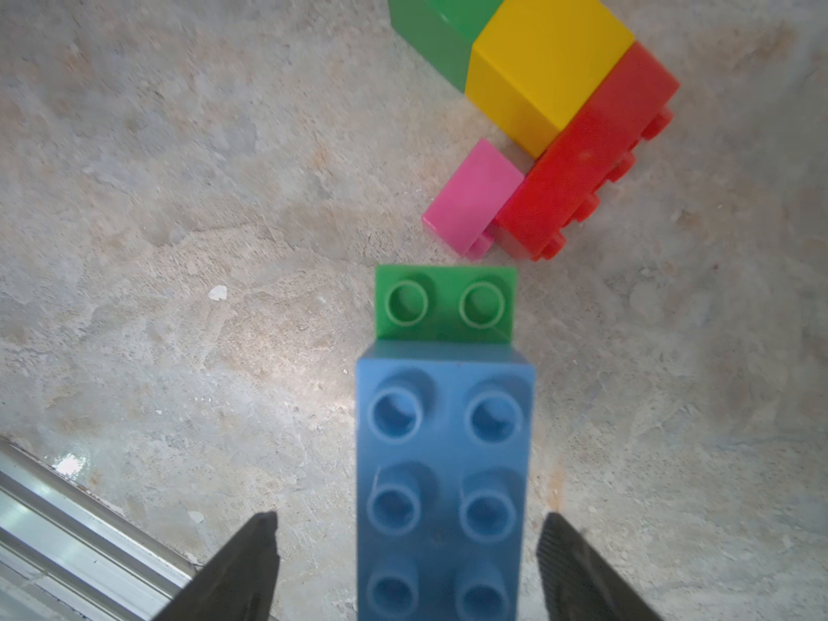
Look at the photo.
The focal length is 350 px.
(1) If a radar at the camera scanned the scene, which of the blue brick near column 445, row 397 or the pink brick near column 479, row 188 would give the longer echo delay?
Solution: the pink brick
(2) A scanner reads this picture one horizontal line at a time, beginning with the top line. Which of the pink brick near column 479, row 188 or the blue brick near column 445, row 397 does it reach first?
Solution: the pink brick
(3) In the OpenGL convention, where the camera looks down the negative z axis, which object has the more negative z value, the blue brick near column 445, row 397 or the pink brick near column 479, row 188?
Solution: the pink brick
